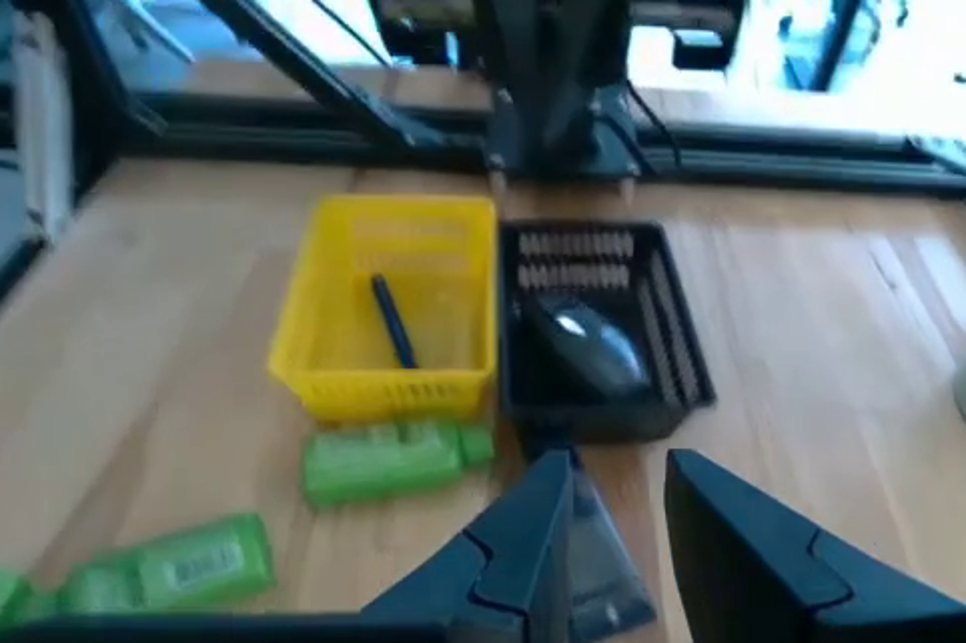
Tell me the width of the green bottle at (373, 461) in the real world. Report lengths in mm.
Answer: 34 millimetres
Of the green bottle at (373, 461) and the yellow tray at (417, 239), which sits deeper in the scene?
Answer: The yellow tray
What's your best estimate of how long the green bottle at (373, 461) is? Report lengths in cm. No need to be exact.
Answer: 10 centimetres
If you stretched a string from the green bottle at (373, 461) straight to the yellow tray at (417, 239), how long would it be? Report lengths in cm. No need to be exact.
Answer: 17 centimetres
